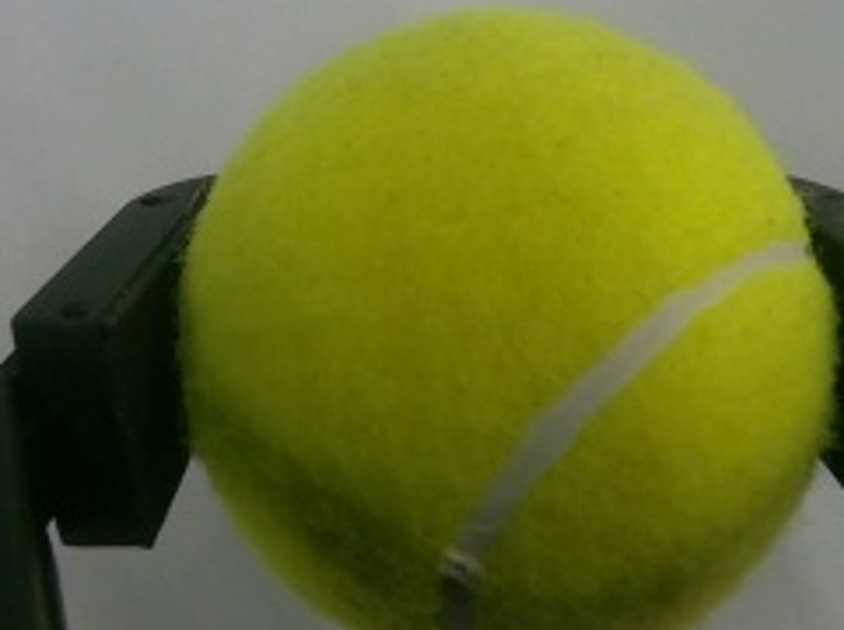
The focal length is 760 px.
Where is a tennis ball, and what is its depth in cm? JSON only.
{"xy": [506, 316], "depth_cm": 6.4}
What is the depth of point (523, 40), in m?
0.08
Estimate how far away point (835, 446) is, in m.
0.09
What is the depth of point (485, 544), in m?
0.06
